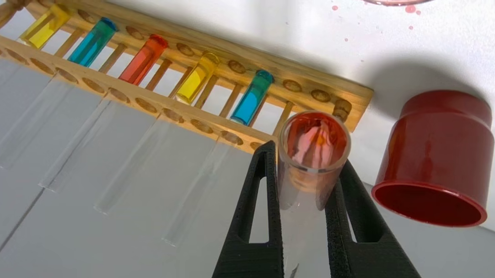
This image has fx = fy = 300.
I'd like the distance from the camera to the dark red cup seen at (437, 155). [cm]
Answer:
20.7
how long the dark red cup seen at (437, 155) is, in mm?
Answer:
115
